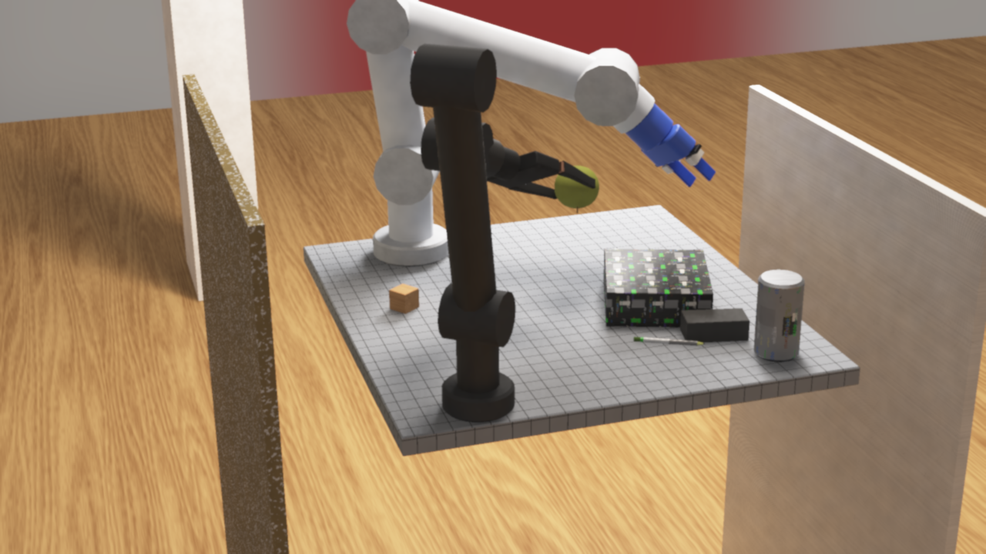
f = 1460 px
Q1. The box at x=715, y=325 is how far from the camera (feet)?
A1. ~7.2 feet

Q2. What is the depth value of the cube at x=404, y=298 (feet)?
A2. ~7.5 feet

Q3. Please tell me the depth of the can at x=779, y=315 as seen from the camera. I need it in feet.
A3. ~6.9 feet

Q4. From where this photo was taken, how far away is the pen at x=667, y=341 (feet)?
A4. ~7.2 feet

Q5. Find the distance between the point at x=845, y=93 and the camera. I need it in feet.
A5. ~21.5 feet

